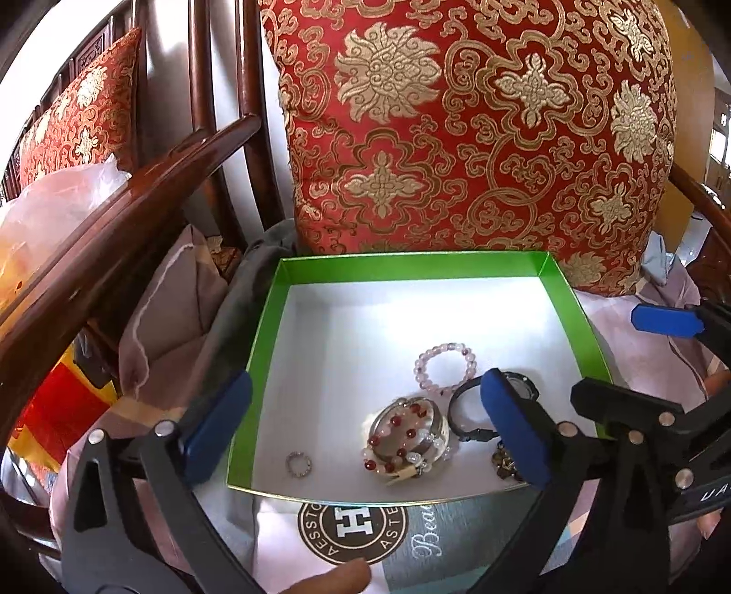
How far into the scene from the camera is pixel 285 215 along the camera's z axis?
1.277ft

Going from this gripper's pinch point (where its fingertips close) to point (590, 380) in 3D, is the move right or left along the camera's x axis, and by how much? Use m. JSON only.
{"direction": "right", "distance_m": 0.093}

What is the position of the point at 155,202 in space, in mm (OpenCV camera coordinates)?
(-153, -65, 154)

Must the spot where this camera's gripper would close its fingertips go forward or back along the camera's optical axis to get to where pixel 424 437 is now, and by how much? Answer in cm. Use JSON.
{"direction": "forward", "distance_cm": 6.5}

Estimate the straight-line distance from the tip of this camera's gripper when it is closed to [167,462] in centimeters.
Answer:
9.7

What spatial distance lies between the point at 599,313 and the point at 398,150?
29.8cm

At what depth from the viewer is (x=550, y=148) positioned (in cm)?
16.2

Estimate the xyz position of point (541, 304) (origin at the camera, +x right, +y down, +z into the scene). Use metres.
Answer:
(0.183, 0.014, 0.252)

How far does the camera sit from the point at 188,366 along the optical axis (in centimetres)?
16.1

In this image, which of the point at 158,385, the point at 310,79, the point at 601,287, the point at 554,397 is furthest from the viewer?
the point at 601,287

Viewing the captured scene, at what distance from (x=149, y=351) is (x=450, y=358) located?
248 mm

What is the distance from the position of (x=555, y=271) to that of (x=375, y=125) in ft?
0.701

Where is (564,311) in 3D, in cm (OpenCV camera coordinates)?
(18.8, 1.8, 21.6)

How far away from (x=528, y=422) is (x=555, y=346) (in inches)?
8.11

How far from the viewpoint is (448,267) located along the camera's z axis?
26.2 centimetres

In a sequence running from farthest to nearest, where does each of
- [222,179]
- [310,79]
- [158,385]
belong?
[222,179] > [310,79] > [158,385]

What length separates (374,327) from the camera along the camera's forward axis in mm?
285

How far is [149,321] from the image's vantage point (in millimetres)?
136

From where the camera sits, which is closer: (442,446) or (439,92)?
(439,92)

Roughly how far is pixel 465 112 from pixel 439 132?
0.084 feet

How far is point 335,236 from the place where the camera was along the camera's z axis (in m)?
0.264

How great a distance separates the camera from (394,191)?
8.39 inches

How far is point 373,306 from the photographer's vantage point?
0.301 m

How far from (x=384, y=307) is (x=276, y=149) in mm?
254

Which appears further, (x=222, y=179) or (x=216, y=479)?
(x=222, y=179)

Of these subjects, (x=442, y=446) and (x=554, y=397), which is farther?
(x=554, y=397)

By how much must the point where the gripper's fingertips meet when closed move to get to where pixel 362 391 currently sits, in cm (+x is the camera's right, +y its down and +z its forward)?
(-0.3, 5.4, 10.7)
